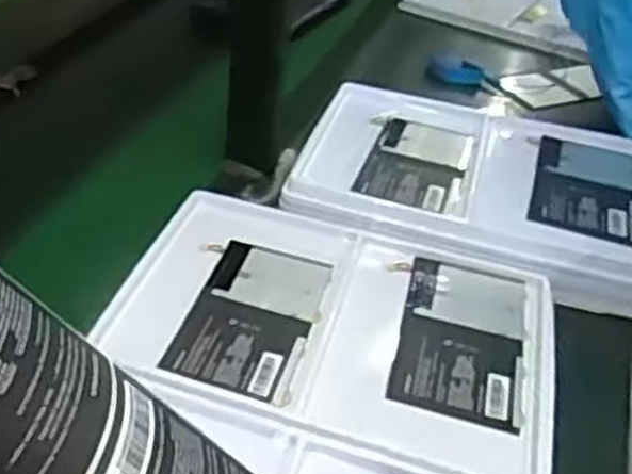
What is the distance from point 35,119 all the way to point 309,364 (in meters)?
0.611

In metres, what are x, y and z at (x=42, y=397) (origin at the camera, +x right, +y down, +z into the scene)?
(-0.080, 0.047, 0.239)

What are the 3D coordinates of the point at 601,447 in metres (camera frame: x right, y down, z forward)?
(0.191, 0.143, 0.614)

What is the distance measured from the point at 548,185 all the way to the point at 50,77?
2.072 ft

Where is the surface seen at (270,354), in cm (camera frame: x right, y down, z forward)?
(-3.5, 8.5, 61.8)

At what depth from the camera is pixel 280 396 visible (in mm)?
585

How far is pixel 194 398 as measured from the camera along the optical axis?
1.803 ft

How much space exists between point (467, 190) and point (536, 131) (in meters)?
0.162

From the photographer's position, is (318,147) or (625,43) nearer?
(318,147)

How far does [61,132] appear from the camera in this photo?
106.9 cm

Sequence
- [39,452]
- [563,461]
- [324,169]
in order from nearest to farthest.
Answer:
[39,452]
[563,461]
[324,169]

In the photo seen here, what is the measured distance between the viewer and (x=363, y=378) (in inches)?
24.13

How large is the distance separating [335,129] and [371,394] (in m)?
0.335

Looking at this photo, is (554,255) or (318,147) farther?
(318,147)

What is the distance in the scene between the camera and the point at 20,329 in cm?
24.2

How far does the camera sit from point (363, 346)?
0.637 meters

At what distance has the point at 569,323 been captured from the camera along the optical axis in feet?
2.341

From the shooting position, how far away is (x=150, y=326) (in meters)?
0.611

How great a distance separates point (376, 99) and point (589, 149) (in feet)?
0.716

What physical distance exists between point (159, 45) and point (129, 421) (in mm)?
952

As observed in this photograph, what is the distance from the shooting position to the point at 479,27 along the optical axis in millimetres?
1238

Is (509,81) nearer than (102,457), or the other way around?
(102,457)

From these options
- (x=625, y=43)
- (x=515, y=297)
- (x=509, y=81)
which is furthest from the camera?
(x=509, y=81)
